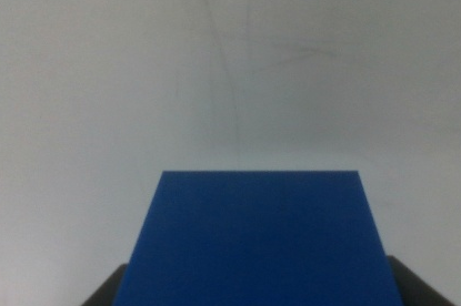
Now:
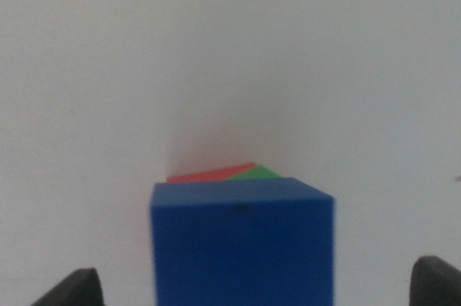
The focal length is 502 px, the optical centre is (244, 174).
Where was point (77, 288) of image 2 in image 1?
on the gripper
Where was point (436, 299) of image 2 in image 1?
on the gripper
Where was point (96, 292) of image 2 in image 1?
on the gripper
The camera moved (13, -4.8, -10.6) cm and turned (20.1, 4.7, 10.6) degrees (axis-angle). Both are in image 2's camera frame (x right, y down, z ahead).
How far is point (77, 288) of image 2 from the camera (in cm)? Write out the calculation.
In image 1: it moves with the camera, so can't triangulate
Estimated depth ≈ 10.4 cm
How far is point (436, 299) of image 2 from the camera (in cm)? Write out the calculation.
In image 1: it moves with the camera, so can't triangulate
Estimated depth ≈ 10.5 cm
